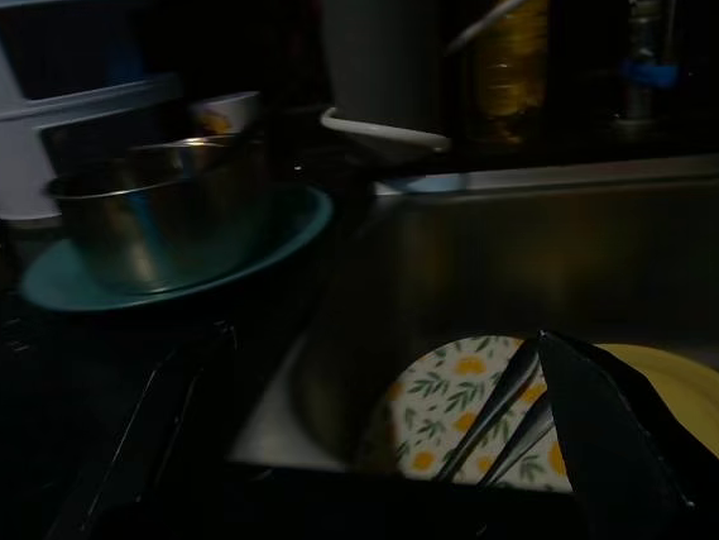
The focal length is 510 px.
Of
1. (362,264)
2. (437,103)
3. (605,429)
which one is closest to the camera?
(605,429)

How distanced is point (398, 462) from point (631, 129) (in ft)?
1.269

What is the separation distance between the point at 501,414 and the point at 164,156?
31.7cm

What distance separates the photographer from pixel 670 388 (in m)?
0.404

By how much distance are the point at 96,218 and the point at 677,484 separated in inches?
12.35

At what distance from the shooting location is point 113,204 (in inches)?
11.63

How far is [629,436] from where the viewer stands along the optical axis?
3.00 inches

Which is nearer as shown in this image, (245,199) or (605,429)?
(605,429)

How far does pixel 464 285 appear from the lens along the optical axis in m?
0.532

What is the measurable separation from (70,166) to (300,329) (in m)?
0.339

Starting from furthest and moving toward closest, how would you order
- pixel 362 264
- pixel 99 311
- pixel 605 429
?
pixel 362 264, pixel 99 311, pixel 605 429

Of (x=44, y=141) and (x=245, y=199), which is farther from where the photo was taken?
(x=44, y=141)

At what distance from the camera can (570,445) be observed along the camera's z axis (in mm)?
94

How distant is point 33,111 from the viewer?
462mm

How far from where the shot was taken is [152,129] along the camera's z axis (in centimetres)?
54.9

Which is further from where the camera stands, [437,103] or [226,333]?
[437,103]

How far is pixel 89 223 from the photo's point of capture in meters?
0.305

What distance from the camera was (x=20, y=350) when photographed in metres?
0.271

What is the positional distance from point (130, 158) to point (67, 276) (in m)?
0.107

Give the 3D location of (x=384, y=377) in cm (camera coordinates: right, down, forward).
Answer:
(2.3, 9.7, 46.6)

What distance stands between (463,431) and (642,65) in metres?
0.361

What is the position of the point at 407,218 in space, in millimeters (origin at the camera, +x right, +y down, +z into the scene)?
(47, -52, 510)

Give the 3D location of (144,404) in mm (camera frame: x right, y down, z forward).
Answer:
(-32, 20, 76)
